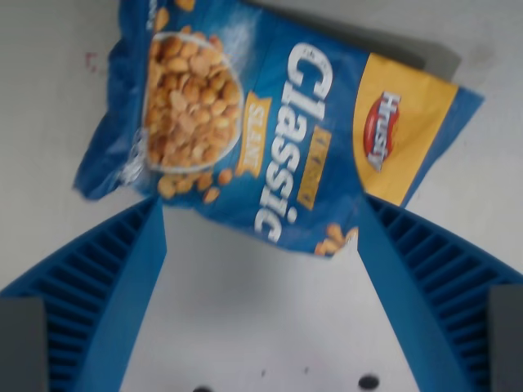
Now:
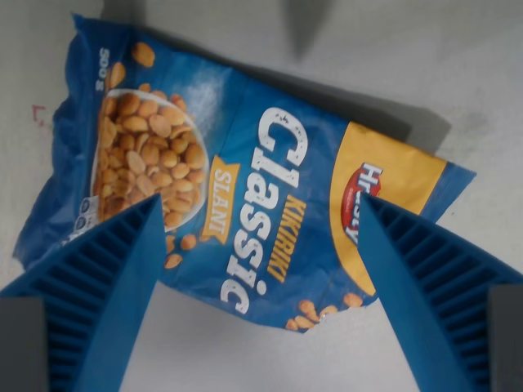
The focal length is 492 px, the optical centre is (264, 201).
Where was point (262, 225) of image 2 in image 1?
[292, 156]
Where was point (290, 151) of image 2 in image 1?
[317, 84]
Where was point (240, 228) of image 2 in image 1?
[272, 160]
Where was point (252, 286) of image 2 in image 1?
[283, 214]
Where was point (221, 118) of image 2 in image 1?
[254, 57]
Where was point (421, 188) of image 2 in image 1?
[436, 112]
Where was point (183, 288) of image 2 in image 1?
[221, 219]
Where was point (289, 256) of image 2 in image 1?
[317, 184]
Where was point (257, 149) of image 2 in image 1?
[286, 83]
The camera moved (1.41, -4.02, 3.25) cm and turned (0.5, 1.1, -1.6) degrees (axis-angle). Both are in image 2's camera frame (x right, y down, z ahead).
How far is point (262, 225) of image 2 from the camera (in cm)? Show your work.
Same point in image 1: (292, 156)
Lens distortion: small
Corrected for the turn = (292, 156) rotated by (-0.5, -1.1, 1.6) degrees = (284, 161)
Shift in y = 161 − 225 = -64 px
Pixels from centre = 161 − 201 = -40 px
Depth = (focal length × move down − pixels from centre × move ahead) / shift = (492 × (-4.02) − (-40) × 3.25) / (-64) = (-1977.84 − (-130)) / (-64) = -1847.84 / (-64) = 28.9 cm
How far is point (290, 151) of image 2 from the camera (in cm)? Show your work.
Same point in image 1: (317, 84)
Lens distortion: small
Corrected for the turn = (317, 84) rotated by (-0.5, -1.1, 1.6) degrees = (311, 90)
Shift in y = 90 − 151 = -61 px
Pixels from centre = 90 − 201 = -111 px
Depth = (focal length × move down − pixels from centre × move ahead) / shift = (492 × (-4.02) − (-111) × 3.25) / (-61) = (-1977.84 − (-360.75)) / (-61) = -1617.09 / (-61) = 26.5 cm
